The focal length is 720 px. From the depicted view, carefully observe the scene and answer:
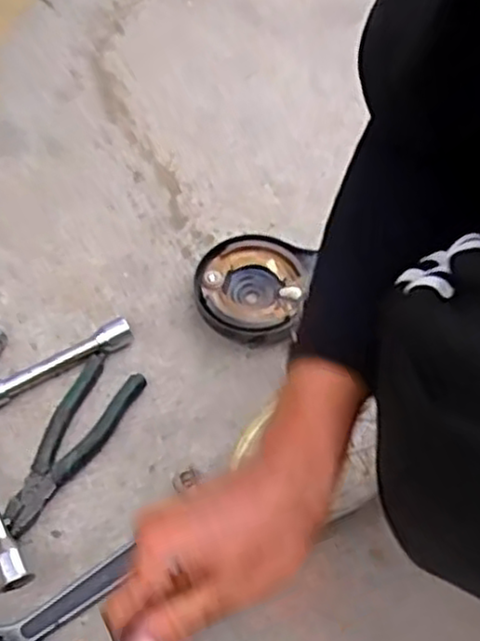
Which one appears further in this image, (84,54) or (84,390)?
(84,54)

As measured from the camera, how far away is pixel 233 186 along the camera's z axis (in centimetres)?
76.7

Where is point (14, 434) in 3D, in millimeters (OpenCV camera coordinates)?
(-203, 102, 627)

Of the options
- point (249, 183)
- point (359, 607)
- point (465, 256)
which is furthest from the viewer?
point (249, 183)

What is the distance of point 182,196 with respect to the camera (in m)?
0.758

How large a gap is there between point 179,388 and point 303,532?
0.319 m

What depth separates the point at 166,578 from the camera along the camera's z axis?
340mm

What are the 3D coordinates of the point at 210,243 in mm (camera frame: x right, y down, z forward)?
(-31, -75, 734)

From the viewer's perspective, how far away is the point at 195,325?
68.7 cm

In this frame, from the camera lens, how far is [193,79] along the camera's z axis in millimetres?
831

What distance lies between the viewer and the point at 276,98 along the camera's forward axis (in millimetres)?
834

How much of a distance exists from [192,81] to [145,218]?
183 mm

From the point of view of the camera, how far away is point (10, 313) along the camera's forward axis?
676mm

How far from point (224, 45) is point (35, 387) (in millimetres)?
463

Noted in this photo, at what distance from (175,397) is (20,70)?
1.388 feet

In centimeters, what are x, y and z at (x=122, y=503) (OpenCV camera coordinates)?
(-10.2, 15.9, 60.8)

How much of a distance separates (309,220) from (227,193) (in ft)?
0.286

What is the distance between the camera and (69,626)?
0.550 m

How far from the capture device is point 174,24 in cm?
87.7

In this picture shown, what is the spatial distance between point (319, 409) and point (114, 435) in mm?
309

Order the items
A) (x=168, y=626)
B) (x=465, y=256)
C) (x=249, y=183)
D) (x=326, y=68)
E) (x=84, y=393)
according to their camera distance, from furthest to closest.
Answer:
(x=326, y=68) > (x=249, y=183) > (x=84, y=393) > (x=168, y=626) > (x=465, y=256)

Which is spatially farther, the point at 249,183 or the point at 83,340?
the point at 249,183
